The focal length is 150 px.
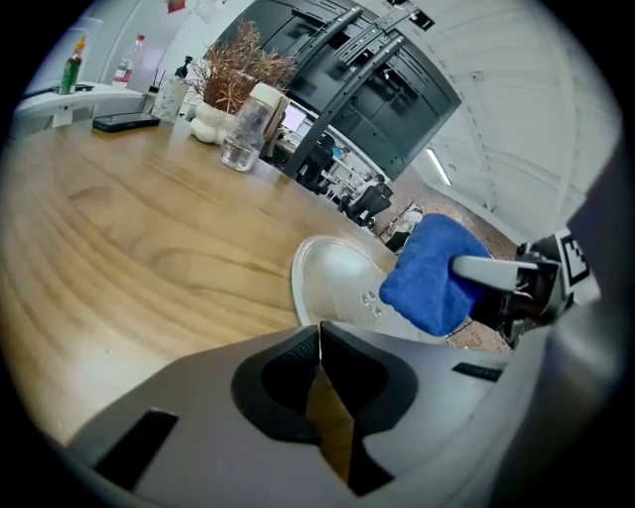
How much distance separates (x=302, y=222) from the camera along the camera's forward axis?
26.2 cm

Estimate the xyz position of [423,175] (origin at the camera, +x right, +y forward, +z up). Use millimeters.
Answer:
(3018, 3546, 2246)

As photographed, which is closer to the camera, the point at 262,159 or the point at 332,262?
the point at 332,262

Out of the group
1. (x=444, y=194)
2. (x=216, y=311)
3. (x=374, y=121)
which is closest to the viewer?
(x=216, y=311)

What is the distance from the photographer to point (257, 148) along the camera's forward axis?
0.241m

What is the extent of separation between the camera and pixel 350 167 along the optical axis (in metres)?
3.067

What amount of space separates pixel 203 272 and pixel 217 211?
0.085m

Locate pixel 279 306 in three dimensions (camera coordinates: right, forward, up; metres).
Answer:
(-0.034, 0.122, -0.046)

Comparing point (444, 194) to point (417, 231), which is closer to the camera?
point (417, 231)

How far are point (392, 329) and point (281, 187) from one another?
35.3 cm

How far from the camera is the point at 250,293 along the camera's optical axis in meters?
0.113

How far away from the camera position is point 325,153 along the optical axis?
69.43 inches

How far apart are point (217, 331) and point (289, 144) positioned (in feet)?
7.365

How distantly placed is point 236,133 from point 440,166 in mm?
4202

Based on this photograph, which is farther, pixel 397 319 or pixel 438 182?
pixel 438 182

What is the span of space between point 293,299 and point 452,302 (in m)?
0.166

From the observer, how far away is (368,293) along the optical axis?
0.218 metres

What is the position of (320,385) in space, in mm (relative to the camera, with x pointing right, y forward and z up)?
(2, 92, -101)

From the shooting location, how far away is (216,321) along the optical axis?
0.082 m

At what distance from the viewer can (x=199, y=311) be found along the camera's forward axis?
0.260 ft

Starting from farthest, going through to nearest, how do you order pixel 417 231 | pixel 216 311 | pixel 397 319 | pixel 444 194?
pixel 444 194 → pixel 397 319 → pixel 417 231 → pixel 216 311

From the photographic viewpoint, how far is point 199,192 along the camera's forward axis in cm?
14.7
